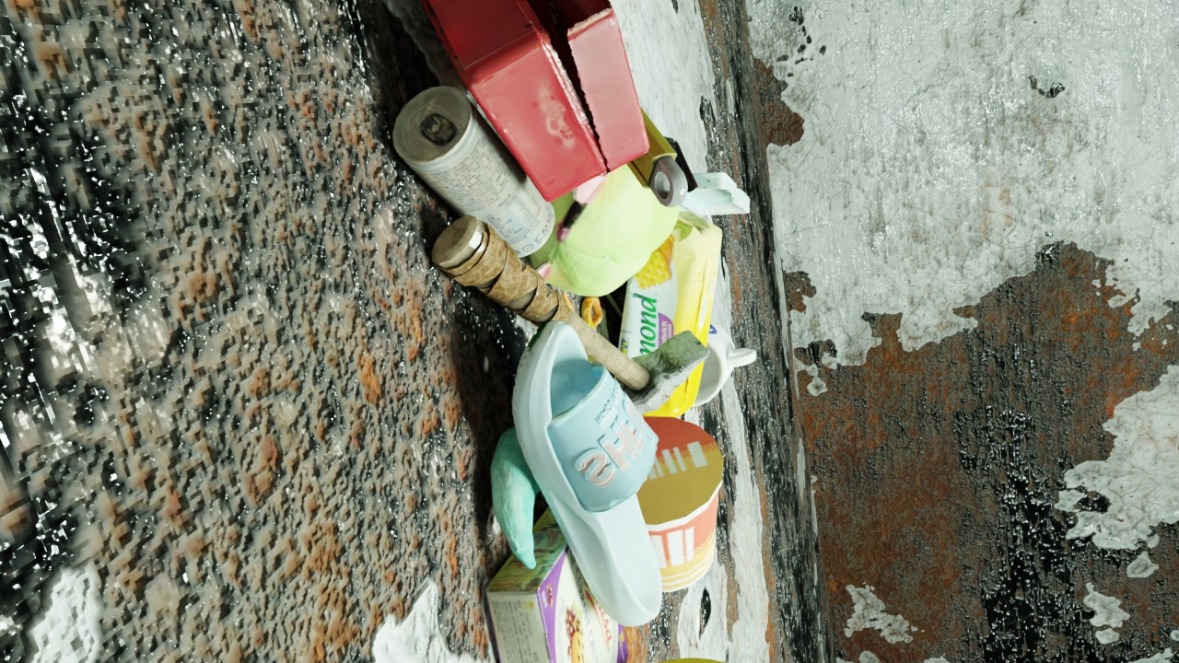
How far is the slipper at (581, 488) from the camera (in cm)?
59.8
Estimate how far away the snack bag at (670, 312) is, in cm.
87.8
